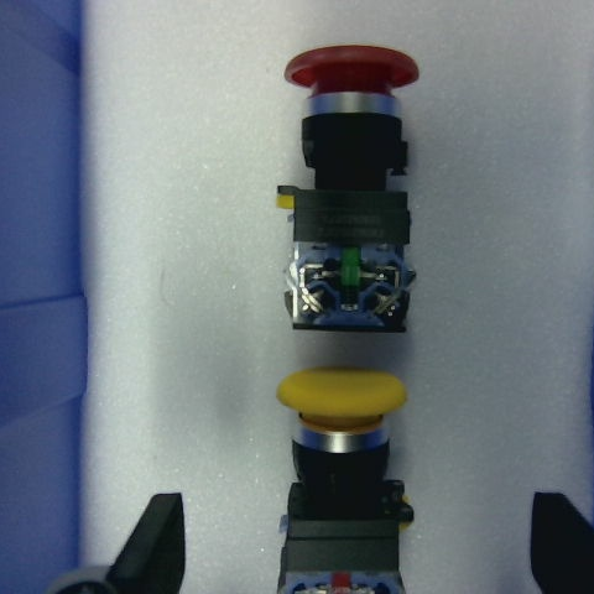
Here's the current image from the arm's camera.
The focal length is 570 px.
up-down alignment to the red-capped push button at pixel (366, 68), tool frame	12 cm up
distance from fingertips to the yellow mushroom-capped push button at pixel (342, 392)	3 cm
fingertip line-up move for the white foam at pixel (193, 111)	5 cm left, then 11 cm up
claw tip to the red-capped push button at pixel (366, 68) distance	12 cm
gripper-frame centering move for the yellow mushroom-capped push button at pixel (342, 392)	1 cm left, then 3 cm up
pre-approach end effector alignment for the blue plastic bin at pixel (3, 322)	9 cm left, then 5 cm up
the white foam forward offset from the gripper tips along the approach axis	4 cm
